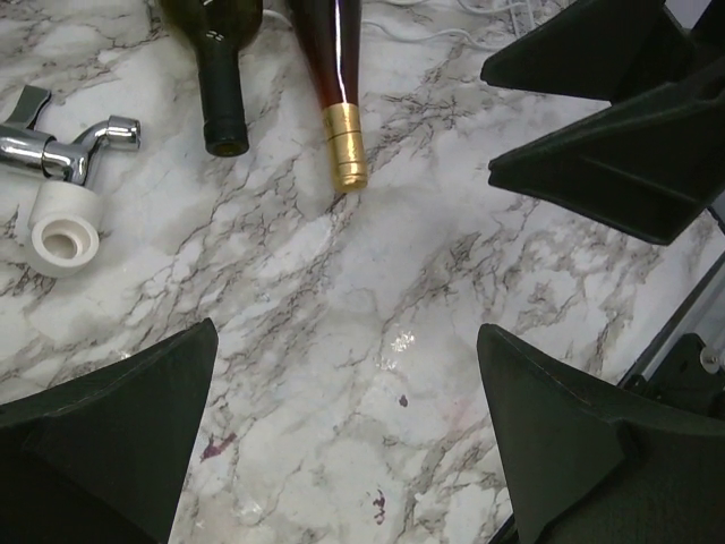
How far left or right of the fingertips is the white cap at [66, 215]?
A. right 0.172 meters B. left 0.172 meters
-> B.
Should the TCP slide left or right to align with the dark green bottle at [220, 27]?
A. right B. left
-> B.
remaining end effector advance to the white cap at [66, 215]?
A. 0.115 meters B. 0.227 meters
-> A.
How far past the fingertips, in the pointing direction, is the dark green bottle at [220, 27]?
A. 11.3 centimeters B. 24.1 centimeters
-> B.
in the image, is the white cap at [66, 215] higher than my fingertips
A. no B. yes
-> B.
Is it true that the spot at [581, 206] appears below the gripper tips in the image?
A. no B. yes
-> A.
